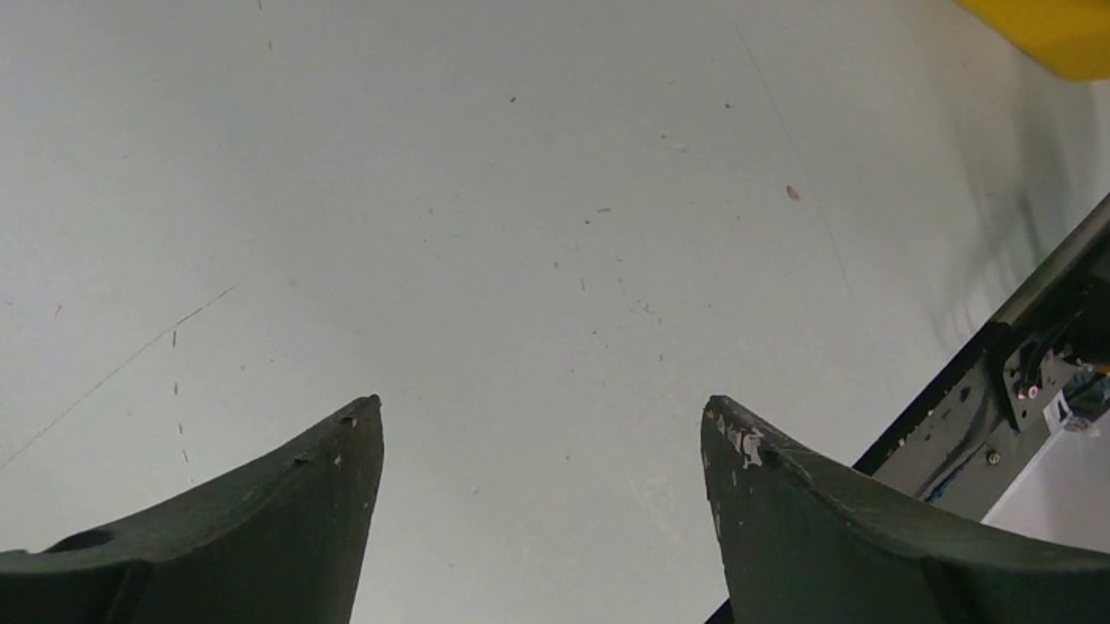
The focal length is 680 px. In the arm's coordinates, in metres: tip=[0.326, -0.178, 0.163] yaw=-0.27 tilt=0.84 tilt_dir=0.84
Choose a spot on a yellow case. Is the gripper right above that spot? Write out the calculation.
Yellow case: at (1073, 0)
Going straight down, the gripper lands at: (383, 325)
Error right in the image ~ 0.385 m
Error up in the image ~ 0.166 m
Image right, in the arm's axes = (cos(yaw), sin(yaw)) = (cos(-0.27), sin(-0.27)) = (0.964, -0.267)
Image up, in the arm's axes = (-sin(yaw), cos(yaw)) = (0.267, 0.964)
Move = error right * image right + error up * image up = 0.385 * (0.964, -0.267) + 0.166 * (0.267, 0.964) = (0.415, 0.057) m
Goal = tip + move = (0.326, -0.178) + (0.415, 0.057) = (0.741, -0.121) m
Distance to move = sqrt(0.415**2 + 0.057**2) = 0.419 m
Lined up (within 0.02 m)? 0.419 >= 0.02, so no
